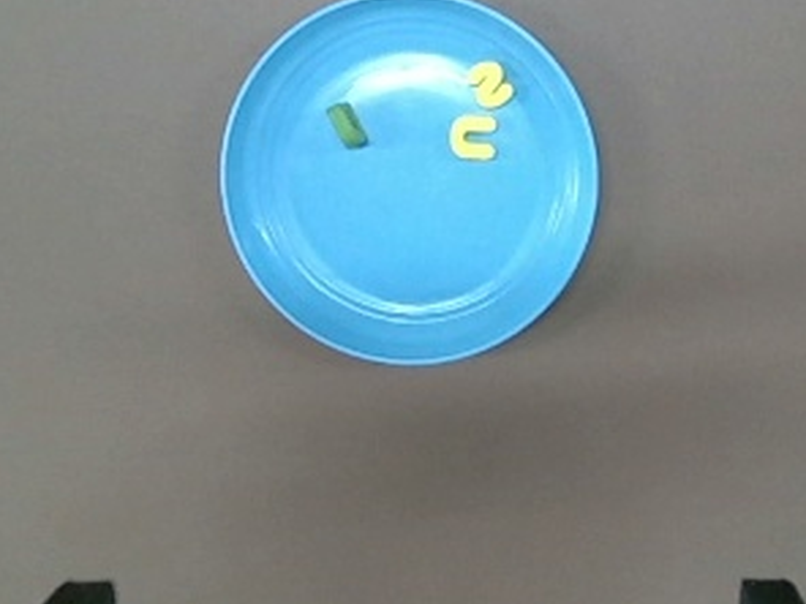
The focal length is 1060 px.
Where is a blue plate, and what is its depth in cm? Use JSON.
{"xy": [415, 246], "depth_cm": 57.1}
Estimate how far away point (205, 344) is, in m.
0.590
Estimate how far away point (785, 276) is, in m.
0.577
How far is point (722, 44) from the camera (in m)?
0.559
